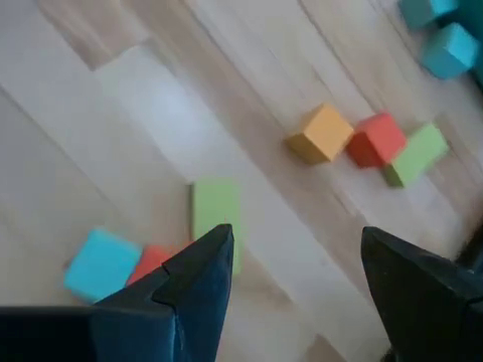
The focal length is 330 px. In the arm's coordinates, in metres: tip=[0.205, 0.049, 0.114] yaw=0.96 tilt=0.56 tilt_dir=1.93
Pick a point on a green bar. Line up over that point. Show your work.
Green bar: at (214, 213)
Spot straight below the gripper: (225, 226)
Gap right in the image ≈ -0.009 m
Gap up in the image ≈ 0.008 m
Image right, in the arm's axes = (cos(yaw), sin(yaw)) = (cos(0.96), sin(0.96)) = (0.574, 0.819)
Image up, in the arm's axes = (-sin(yaw), cos(yaw)) = (-0.819, 0.574)
Move = gap right * image right + gap up * image up = -0.009 * (0.574, 0.819) + 0.008 * (-0.819, 0.574) = (-0.012, -0.003) m
Goal = tip + move = (0.205, 0.049) + (-0.012, -0.003) = (0.193, 0.046) m
Distance to move = sqrt((-0.012)^2 + (-0.003)^2) = 0.012 m
Lined up already (within 0.02 m)? 0.012 < 0.02, so yes
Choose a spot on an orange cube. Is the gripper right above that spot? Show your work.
Orange cube: at (322, 133)
Spot straight below the gripper: (225, 226)
Gap right in the image ≈ 0.060 m
Gap up in the image ≈ 0.063 m
Image right, in the arm's axes = (cos(yaw), sin(yaw)) = (cos(0.96), sin(0.96)) = (0.574, 0.819)
Image up, in the arm's axes = (-sin(yaw), cos(yaw)) = (-0.819, 0.574)
Move = gap right * image right + gap up * image up = 0.060 * (0.574, 0.819) + 0.063 * (-0.819, 0.574) = (-0.017, 0.085) m
Goal = tip + move = (0.205, 0.049) + (-0.017, 0.085) = (0.188, 0.134) m
Distance to move = sqrt((-0.017)^2 + 0.085^2) = 0.087 m
Lined up (within 0.02 m)? 0.087 >= 0.02, so no
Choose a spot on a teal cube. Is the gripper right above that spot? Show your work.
Teal cube: at (97, 263)
Spot straight below the gripper: (225, 226)
Gap right in the image ≈ -0.075 m
Gap up in the image ≈ -0.018 m
Image right, in the arm's axes = (cos(yaw), sin(yaw)) = (cos(0.96), sin(0.96)) = (0.574, 0.819)
Image up, in the arm's axes = (-sin(yaw), cos(yaw)) = (-0.819, 0.574)
Move = gap right * image right + gap up * image up = -0.075 * (0.574, 0.819) + (-0.018) * (-0.819, 0.574) = (-0.028, -0.072) m
Goal = tip + move = (0.205, 0.049) + (-0.028, -0.072) = (0.177, -0.023) m
Distance to move = sqrt((-0.028)^2 + (-0.072)^2) = 0.077 m
Lined up (within 0.02 m)? 0.077 >= 0.02, so no
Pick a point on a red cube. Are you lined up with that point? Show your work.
Red cube: at (375, 140)
Spot straight below the gripper: (225, 226)
Gap right in the image ≈ 0.103 m
Gap up in the image ≈ 0.061 m
Image right, in the arm's axes = (cos(yaw), sin(yaw)) = (cos(0.96), sin(0.96)) = (0.574, 0.819)
Image up, in the arm's axes = (-sin(yaw), cos(yaw)) = (-0.819, 0.574)
Move = gap right * image right + gap up * image up = 0.103 * (0.574, 0.819) + 0.061 * (-0.819, 0.574) = (0.009, 0.119) m
Goal = tip + move = (0.205, 0.049) + (0.009, 0.119) = (0.214, 0.168) m
Distance to move = sqrt(0.009^2 + 0.119^2) = 0.119 m
Lined up (within 0.02 m)? 0.119 >= 0.02, so no
